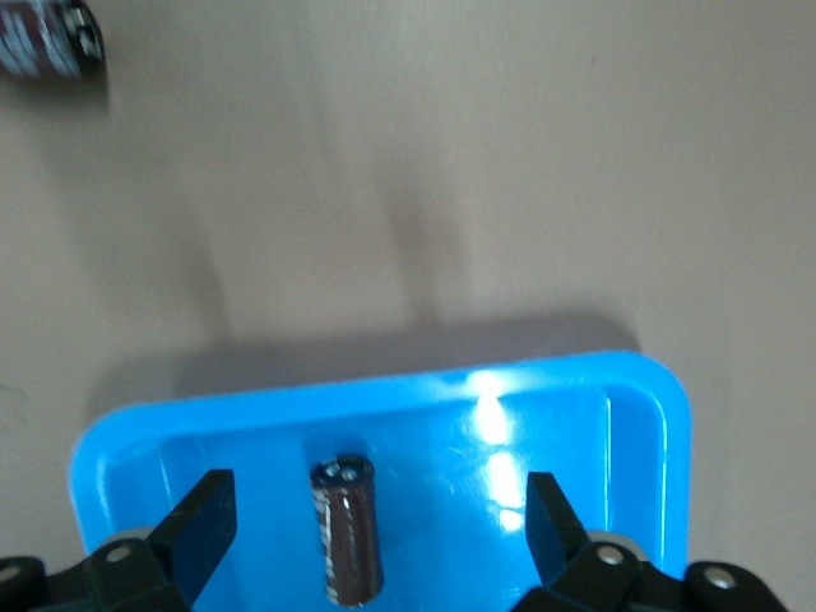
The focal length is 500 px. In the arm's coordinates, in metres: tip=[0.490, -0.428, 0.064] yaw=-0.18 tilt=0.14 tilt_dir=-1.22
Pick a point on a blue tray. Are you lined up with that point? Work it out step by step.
Blue tray: pixel (454, 440)
Where the gripper would land: (379, 412)
Error right in the picture ≈ 0.037 m
Error up in the picture ≈ -0.017 m
Picture right, in the arm's axes = (cos(yaw), sin(yaw)) = (cos(-0.18), sin(-0.18)) = (0.984, -0.179)
Picture up, in the arm's axes = (-sin(yaw), cos(yaw)) = (0.179, 0.984)
Move = error right * picture right + error up * picture up = 0.037 * (0.984, -0.179) + (-0.017) * (0.179, 0.984) = (0.033, -0.023) m
New position = tip + move = (0.490, -0.428) + (0.033, -0.023) = (0.523, -0.451) m
Distance to move = sqrt(0.033^2 + (-0.023)^2) = 0.040 m
Lined up (within 0.02 m)? 0.040 >= 0.02, so no
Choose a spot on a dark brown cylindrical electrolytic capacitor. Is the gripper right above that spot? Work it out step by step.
Dark brown cylindrical electrolytic capacitor: pixel (341, 481)
Where the gripper would land: (379, 412)
Error right in the picture ≈ -0.017 m
Error up in the picture ≈ -0.022 m
Picture right, in the arm's axes = (cos(yaw), sin(yaw)) = (cos(-0.18), sin(-0.18)) = (0.984, -0.179)
Picture up, in the arm's axes = (-sin(yaw), cos(yaw)) = (0.179, 0.984)
Move = error right * picture right + error up * picture up = -0.017 * (0.984, -0.179) + (-0.022) * (0.179, 0.984) = (-0.021, -0.019) m
New position = tip + move = (0.490, -0.428) + (-0.021, -0.019) = (0.469, -0.447) m
Distance to move = sqrt((-0.021)^2 + (-0.019)^2) = 0.028 m
Lined up (within 0.02 m)? 0.028 >= 0.02, so no
